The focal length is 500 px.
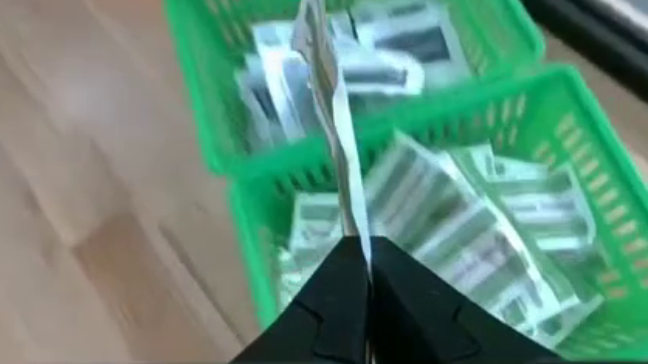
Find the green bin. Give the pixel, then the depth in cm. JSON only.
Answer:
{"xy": [600, 161], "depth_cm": 19.9}

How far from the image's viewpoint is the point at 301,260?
21.0 centimetres

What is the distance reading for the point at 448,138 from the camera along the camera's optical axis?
0.225 metres

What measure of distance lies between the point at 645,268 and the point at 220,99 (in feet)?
0.639

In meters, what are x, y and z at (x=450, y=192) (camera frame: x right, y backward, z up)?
(0.049, -0.197, -0.004)

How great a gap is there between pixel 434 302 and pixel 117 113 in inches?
10.48

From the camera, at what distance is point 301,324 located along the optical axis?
0.221 feet

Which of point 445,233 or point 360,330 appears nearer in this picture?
point 360,330

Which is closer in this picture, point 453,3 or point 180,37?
point 180,37

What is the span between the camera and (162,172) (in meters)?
0.277

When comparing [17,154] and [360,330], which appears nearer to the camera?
[360,330]

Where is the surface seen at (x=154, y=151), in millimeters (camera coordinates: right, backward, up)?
(-96, -282, 18)

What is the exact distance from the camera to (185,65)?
229 mm

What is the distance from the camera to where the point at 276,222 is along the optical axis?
0.733ft

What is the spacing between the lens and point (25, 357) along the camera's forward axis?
252mm

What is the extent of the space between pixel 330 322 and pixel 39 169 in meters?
0.277

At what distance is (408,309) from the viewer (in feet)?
0.238

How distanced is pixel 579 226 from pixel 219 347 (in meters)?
0.166

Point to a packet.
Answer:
(326, 75)
